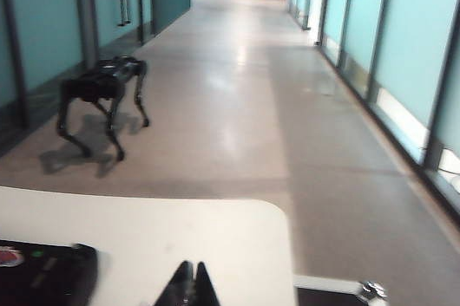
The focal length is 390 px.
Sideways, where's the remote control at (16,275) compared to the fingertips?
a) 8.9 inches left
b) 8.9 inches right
a) 8.9 inches left
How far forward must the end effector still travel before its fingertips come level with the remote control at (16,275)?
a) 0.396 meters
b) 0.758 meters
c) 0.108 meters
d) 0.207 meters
d) 0.207 meters
